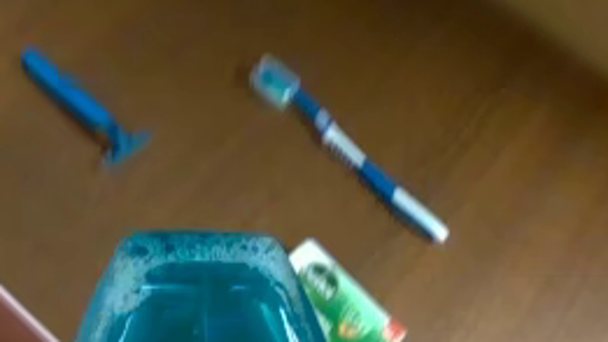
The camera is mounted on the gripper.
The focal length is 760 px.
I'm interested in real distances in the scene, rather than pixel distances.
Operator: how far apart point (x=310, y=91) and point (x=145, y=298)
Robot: 523 mm
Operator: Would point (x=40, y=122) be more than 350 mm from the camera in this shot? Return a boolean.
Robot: true
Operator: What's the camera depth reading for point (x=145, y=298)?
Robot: 88 mm
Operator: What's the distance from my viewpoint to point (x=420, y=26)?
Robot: 677 mm
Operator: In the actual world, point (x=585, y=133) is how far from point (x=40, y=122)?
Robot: 440 mm
